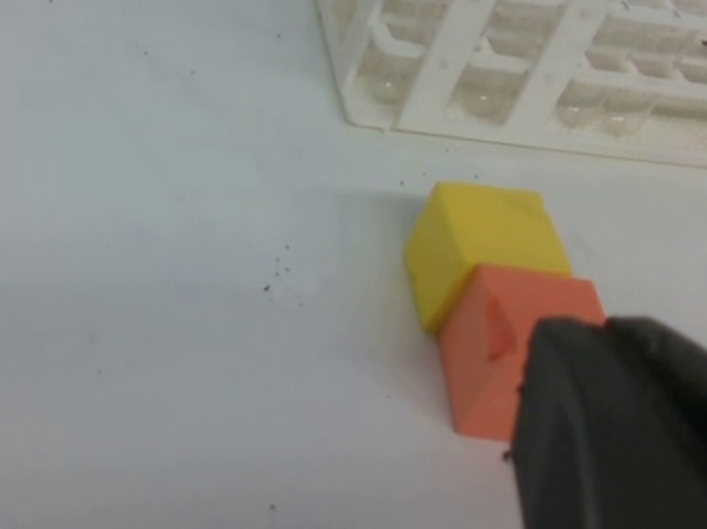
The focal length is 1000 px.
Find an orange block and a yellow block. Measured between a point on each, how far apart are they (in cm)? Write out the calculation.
Orange block: pixel (485, 332), depth ≈ 28.9 cm
Yellow block: pixel (471, 224), depth ≈ 31.7 cm
Gap across the image ≈ 2.9 cm
Depth gap = 31.7 - 28.9 = 2.8 cm
Straight-line distance = sqrt(gap across the image^2 + depth gap^2) = sqrt(2.9^2 + 2.8^2) = 4.0 cm
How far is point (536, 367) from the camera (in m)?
0.112
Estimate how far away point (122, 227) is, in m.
0.335
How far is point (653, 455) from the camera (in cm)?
8.2
